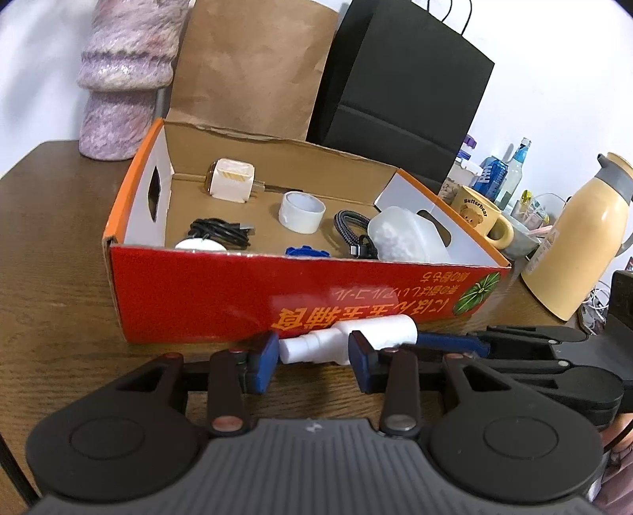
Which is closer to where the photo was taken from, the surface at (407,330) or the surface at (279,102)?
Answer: The surface at (407,330).
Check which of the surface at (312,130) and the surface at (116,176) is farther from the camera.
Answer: The surface at (312,130).
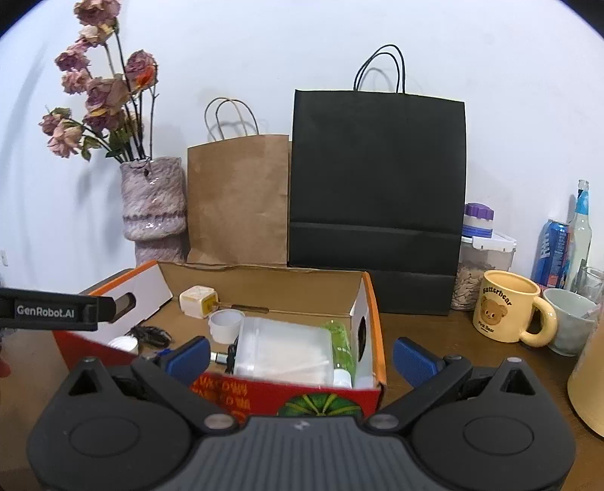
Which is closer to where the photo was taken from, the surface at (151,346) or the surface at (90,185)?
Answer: The surface at (151,346).
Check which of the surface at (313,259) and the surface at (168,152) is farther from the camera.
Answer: The surface at (168,152).
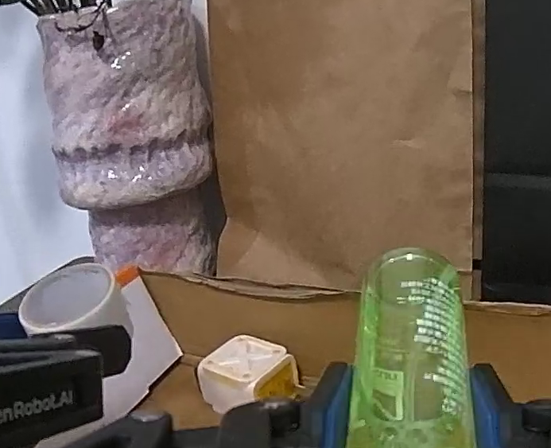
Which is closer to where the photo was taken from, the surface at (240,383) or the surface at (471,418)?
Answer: The surface at (471,418).
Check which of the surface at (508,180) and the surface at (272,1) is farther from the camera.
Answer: The surface at (272,1).
